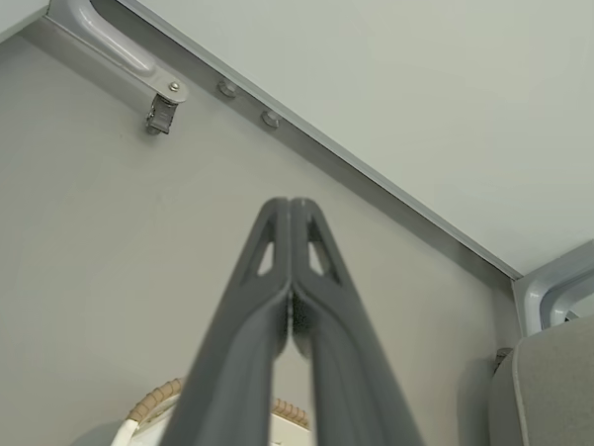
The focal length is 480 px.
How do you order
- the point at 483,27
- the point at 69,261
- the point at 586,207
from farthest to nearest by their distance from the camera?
the point at 586,207 > the point at 483,27 > the point at 69,261

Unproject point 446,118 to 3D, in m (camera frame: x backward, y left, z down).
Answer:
(-0.809, -0.247, -0.175)

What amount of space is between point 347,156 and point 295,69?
19.1 centimetres

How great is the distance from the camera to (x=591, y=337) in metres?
0.670

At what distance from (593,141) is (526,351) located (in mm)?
352

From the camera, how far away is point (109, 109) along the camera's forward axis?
74.3 centimetres

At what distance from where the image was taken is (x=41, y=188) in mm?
598

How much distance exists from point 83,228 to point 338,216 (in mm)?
464

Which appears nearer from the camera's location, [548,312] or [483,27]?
[483,27]

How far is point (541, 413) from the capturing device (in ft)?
2.151

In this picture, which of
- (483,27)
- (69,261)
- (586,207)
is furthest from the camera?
(586,207)

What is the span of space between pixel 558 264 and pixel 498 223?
15.0 cm

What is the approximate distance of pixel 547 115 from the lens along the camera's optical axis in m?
0.769

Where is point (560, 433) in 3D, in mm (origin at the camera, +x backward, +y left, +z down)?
(-616, -336, 268)

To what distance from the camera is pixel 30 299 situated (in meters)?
0.515

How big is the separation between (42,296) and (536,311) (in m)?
0.871

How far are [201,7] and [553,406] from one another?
2.574ft

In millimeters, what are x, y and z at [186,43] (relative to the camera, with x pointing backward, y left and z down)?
(-819, 191, -311)

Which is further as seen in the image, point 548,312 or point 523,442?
point 548,312

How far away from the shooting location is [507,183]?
868 millimetres

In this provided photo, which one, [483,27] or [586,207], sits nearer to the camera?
[483,27]

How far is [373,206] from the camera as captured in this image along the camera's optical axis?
995 millimetres

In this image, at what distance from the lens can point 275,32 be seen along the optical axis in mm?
773
